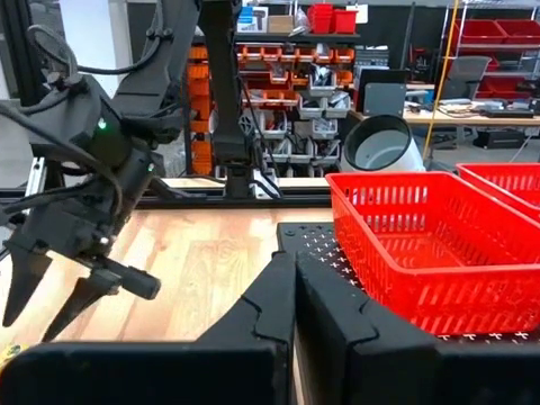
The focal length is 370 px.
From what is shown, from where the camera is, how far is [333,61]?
2131 mm

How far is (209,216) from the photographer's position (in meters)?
0.683

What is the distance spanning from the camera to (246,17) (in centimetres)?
206.2

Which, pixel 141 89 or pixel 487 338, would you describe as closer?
pixel 487 338

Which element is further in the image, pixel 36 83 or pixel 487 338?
pixel 36 83

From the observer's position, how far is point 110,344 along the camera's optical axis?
35 millimetres

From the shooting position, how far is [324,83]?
215.5cm

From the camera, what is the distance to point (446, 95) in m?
3.135

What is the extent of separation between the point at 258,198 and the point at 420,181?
1.404 feet

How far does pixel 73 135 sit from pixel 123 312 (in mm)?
235

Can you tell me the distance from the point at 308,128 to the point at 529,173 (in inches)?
77.90

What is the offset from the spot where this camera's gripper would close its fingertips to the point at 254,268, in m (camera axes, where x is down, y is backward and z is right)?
(0.076, -0.416, -0.029)

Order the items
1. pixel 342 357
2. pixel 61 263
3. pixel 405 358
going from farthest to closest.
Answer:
1. pixel 61 263
2. pixel 342 357
3. pixel 405 358

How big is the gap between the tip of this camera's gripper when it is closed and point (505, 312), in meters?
0.163

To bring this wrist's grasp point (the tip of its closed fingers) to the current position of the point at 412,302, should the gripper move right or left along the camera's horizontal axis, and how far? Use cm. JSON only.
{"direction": "right", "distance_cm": 6.8}

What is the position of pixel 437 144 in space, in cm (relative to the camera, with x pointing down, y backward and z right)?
(-56.6, -361.5, 162.8)

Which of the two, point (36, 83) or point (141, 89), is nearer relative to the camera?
point (141, 89)

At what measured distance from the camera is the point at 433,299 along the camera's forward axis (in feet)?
0.634

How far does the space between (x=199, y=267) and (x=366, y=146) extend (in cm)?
34.9

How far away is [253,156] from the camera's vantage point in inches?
28.08

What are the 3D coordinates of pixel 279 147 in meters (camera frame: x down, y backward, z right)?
(-0.345, -2.316, 0.058)

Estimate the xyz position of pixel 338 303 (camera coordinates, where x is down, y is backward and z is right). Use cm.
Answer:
(2.0, -7.2, 1.3)

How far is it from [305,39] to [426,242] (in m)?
2.004

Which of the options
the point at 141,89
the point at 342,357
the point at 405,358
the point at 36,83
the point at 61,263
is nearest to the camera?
the point at 405,358

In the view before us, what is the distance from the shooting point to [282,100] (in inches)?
87.14

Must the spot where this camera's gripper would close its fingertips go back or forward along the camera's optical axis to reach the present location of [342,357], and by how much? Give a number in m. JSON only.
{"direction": "back", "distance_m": 0.047}

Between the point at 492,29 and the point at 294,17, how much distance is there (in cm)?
267.2
